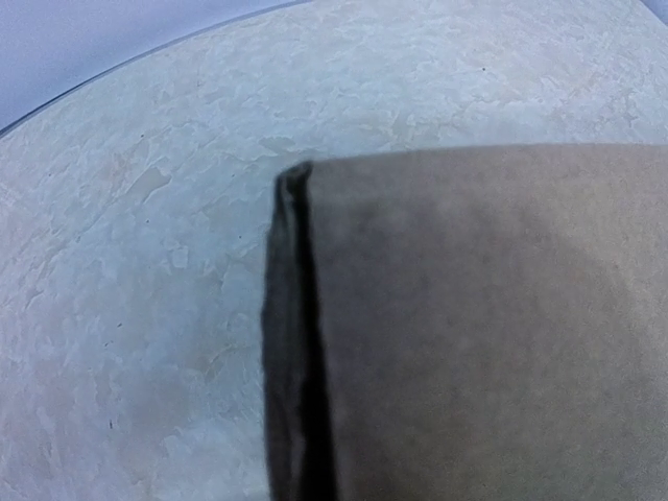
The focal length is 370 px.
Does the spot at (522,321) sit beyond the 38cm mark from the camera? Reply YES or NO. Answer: NO
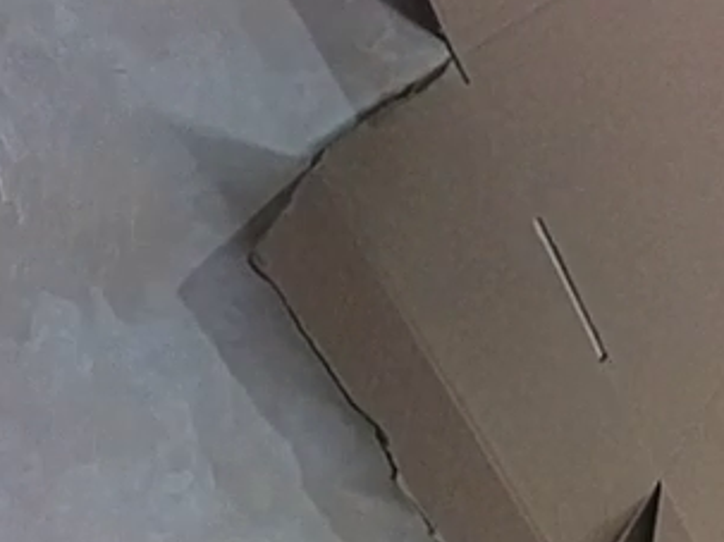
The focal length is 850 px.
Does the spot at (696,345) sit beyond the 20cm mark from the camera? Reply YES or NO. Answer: YES
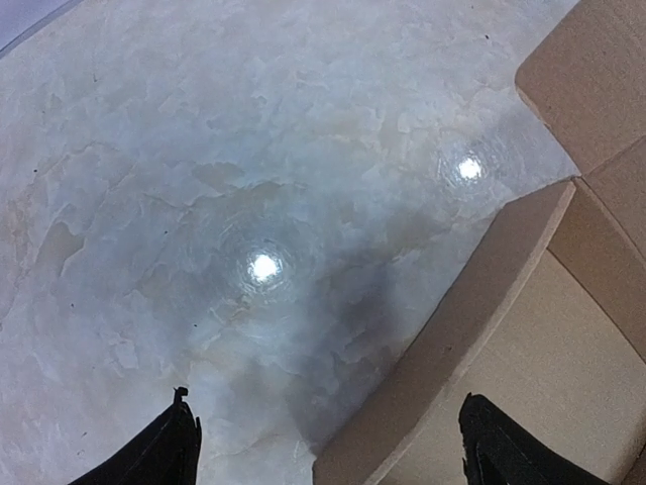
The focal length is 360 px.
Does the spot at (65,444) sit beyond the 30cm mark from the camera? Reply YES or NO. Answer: NO
